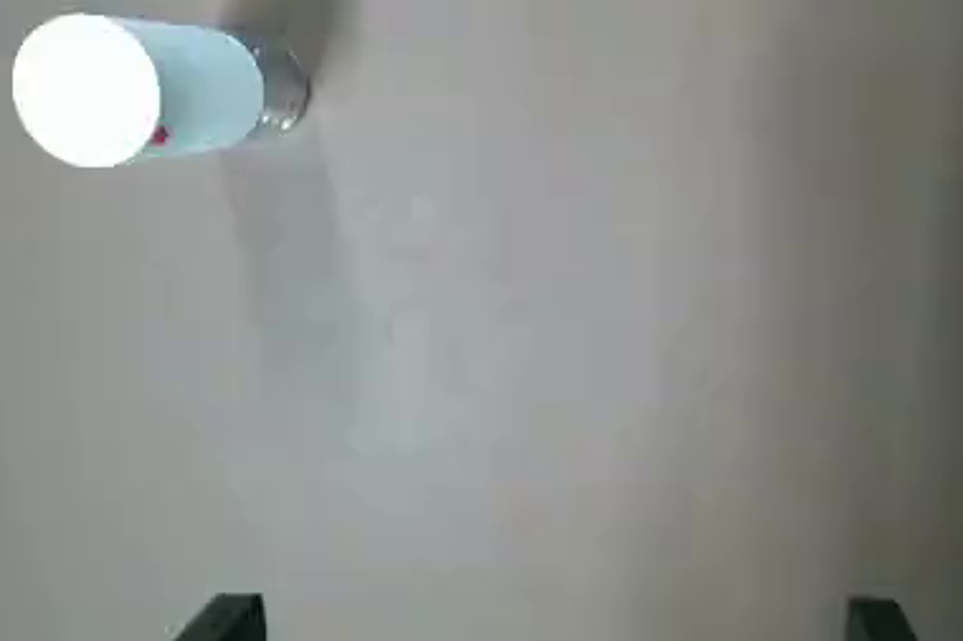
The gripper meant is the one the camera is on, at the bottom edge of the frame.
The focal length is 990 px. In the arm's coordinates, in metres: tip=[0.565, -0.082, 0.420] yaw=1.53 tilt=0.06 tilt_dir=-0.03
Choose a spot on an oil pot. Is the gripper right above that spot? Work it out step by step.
Oil pot: at (143, 89)
Going straight down, the gripper lands at: (612, 246)
Offset right in the image ≈ -0.180 m
Offset up in the image ≈ 0.088 m
Image right, in the arm's axes = (cos(yaw), sin(yaw)) = (cos(1.53), sin(1.53)) = (0.041, 0.999)
Image up, in the arm's axes = (-sin(yaw), cos(yaw)) = (-0.999, 0.041)
Move = offset right × image right + offset up × image up = -0.180 × (0.041, 0.999) + 0.088 × (-0.999, 0.041) = (-0.095, -0.176) m
Target = tip + move = (0.565, -0.082) + (-0.095, -0.176) = (0.470, -0.258) m
Distance to move = √((-0.095)² + (-0.176)²) = 0.200 m
Lined up (within 0.02 m)? 0.200 ≥ 0.02, so no
